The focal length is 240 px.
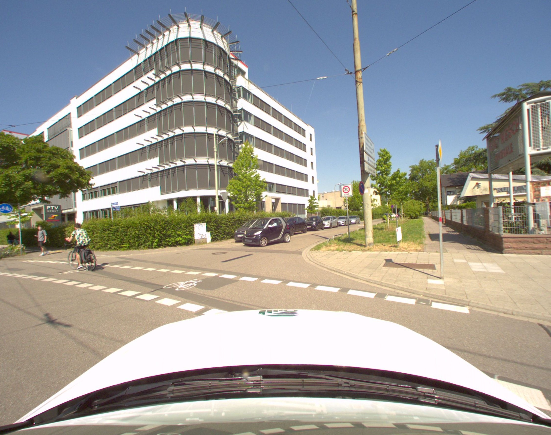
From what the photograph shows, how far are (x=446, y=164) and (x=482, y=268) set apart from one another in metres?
89.1

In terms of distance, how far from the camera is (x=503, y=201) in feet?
26.6

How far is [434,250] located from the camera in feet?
25.5

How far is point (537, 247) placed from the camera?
22.2 feet

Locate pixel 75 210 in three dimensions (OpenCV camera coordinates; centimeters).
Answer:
(-3085, -110, 3663)

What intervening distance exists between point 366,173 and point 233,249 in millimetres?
6585

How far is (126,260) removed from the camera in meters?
9.60

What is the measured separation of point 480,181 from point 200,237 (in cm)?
2302

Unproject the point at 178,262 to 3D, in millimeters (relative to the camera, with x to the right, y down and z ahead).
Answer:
(-3437, 1583, 8405)

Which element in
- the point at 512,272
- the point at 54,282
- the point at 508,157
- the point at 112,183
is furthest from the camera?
the point at 112,183

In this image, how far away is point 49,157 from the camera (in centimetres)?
1700

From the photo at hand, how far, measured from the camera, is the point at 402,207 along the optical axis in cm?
4871

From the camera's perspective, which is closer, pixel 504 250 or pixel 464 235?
pixel 504 250

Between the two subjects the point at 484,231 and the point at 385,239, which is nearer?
the point at 484,231

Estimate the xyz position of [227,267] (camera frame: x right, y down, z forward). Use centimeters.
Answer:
(-144, 149, 714)

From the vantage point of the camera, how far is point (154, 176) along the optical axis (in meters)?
25.7

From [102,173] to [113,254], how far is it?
86.6ft

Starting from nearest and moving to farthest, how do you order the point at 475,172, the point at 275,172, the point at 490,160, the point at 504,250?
the point at 504,250 < the point at 490,160 < the point at 475,172 < the point at 275,172

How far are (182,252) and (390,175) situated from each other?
51.0 ft

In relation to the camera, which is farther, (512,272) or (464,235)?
(464,235)

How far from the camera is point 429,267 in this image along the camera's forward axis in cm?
596

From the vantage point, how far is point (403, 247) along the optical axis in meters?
8.52

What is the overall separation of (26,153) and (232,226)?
14.8m
